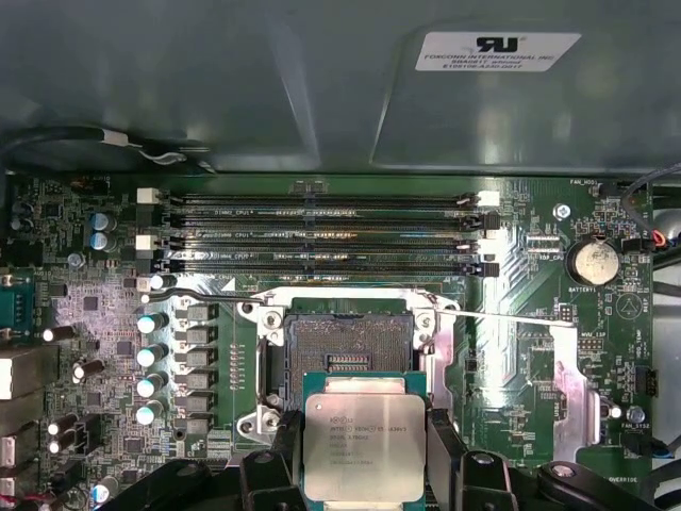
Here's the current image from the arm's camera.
Operator: i need the depth for the cpu @ [364, 441]
Give it in cm. Roughly is fine.
Robot: 15
Operator: depth of the bare socket @ [351, 345]
Give it in cm. Roughly is fine.
Robot: 19
Operator: What's the camera's distance to pixel [90, 165]? Give it in cm. Roughly is fine.
Robot: 19
Operator: Estimate the camera's range to pixel [282, 412]. Give it in cm. Roughly is fine.
Robot: 19
Operator: Depth estimate for pixel [150, 444], please. Give it in cm. Roughly is fine.
Robot: 20
Operator: What's the depth of pixel [61, 415] in this frame? Give it in cm. Roughly is fine.
Robot: 20
